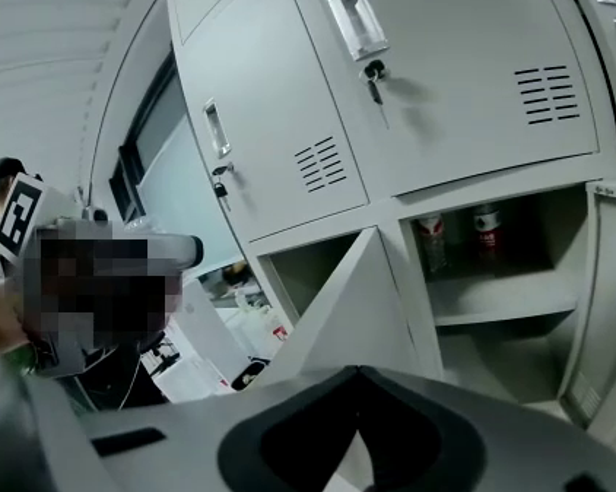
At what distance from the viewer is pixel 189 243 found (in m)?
0.168

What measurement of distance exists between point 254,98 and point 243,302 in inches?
66.81

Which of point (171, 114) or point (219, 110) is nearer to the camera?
point (219, 110)

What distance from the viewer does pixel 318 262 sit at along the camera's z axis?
0.583 meters

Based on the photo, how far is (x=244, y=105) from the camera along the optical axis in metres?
0.333

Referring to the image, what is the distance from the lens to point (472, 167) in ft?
0.625

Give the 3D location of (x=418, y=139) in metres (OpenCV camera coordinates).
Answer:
(0.117, -0.121, 0.211)

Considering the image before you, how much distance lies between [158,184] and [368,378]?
2.705 meters

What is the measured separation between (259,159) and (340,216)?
0.166m

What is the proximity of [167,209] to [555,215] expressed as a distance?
2748 millimetres

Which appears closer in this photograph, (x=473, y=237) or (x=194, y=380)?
(x=473, y=237)

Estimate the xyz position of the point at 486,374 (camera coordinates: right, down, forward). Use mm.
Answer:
(389, 293, 344)

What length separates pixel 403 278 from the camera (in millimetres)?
293

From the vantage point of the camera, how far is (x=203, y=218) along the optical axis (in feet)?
6.021

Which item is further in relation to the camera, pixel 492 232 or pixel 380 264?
pixel 492 232

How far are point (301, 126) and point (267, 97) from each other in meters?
0.078

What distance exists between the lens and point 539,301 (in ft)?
0.772

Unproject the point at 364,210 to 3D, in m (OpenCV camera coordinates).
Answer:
(0.075, -0.048, 0.291)

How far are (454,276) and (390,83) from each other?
1.356 feet

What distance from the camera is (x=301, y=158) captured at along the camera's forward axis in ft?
1.027

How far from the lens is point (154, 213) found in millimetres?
2437

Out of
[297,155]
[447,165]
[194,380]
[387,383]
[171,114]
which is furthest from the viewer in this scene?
[171,114]

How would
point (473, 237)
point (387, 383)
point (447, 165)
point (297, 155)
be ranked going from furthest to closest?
point (473, 237) > point (297, 155) > point (447, 165) > point (387, 383)
